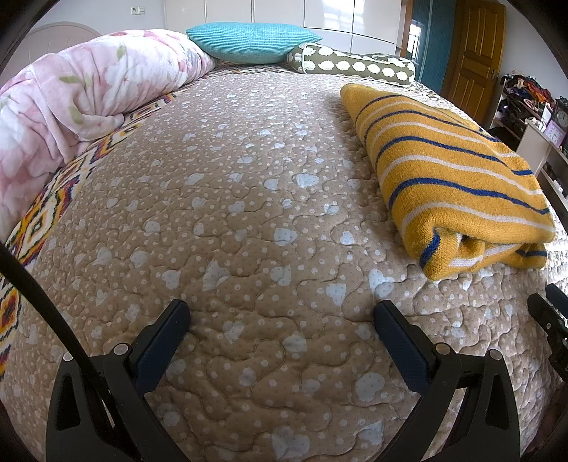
> Estimate how far from the lens the olive patterned bolster near <355, 66> is. Round it.
approx. 49 centimeters
> Depth reading at the tan quilted bedspread near <249, 199>? Round it.
approx. 16 centimeters
> distance from the yellow knit sweater near <451, 171> to the olive patterned bolster near <355, 66>? Round it.
approx. 64 centimeters
> For my depth test, please say which of pixel <113, 317> and pixel <271, 181> is the farther object.
pixel <271, 181>
> how far is pixel <357, 186> from the tan quilted bedspread near <249, 199> in real life
Round it.
approx. 9 centimeters
> Which is closest to the camera between the yellow knit sweater near <451, 171> and pixel <127, 252>?
the yellow knit sweater near <451, 171>
